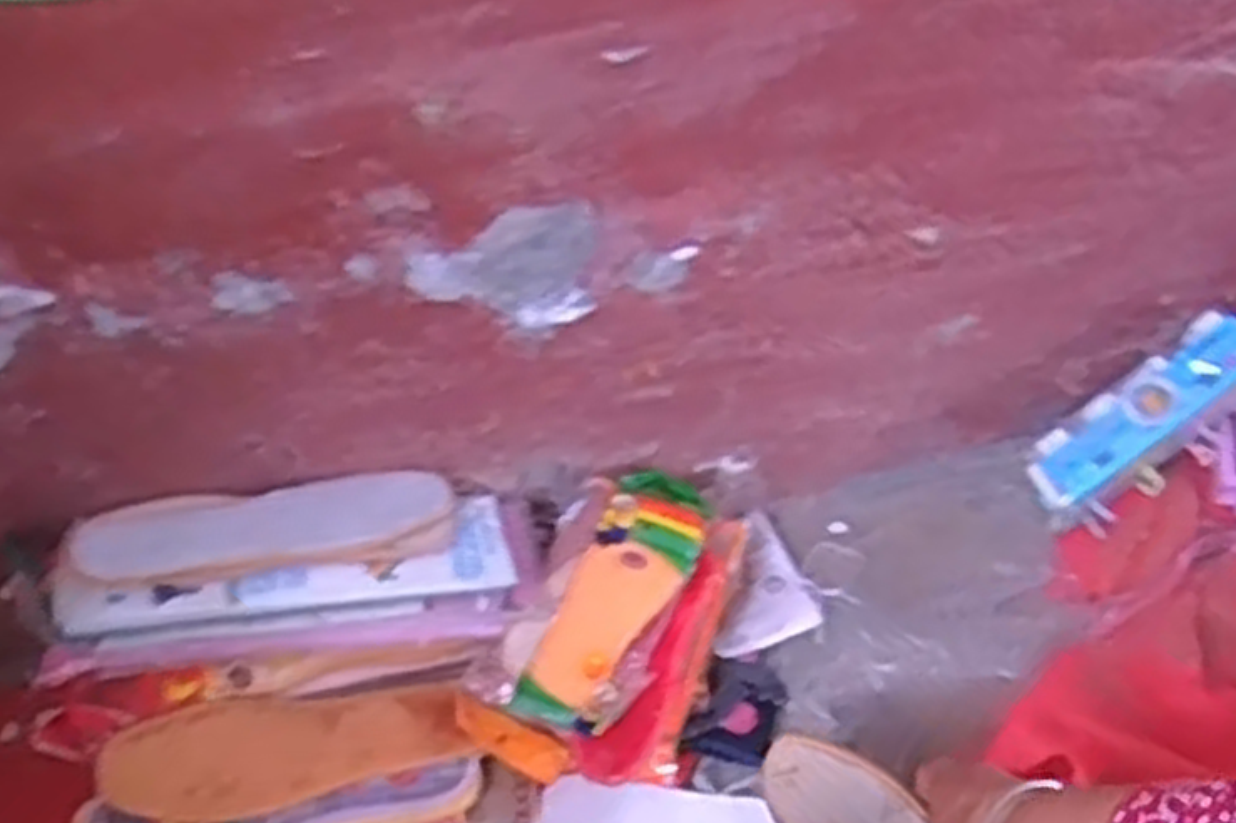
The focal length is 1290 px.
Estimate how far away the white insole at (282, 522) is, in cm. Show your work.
Edge pixels: (61, 554), (455, 508)
Real size ≈ 26.0 cm
Apparent size = √((455 - 61)² + (554 - 508)²) = 397 px
Distance from the camera = focal length · real size / apparent size = 1290 · 26.0 / 397 = 84.5 cm
